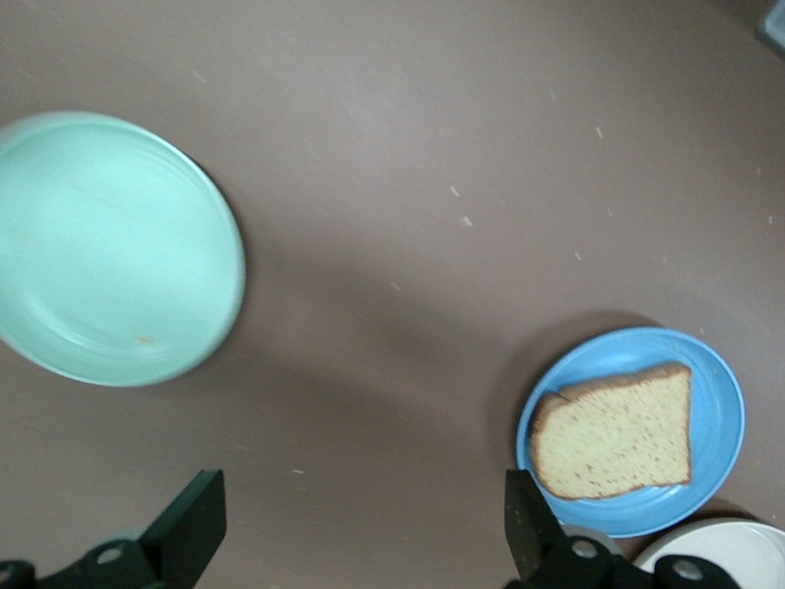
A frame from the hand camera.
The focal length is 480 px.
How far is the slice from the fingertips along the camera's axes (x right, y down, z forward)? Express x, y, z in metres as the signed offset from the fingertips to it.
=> (0.191, 0.054, 0.238)
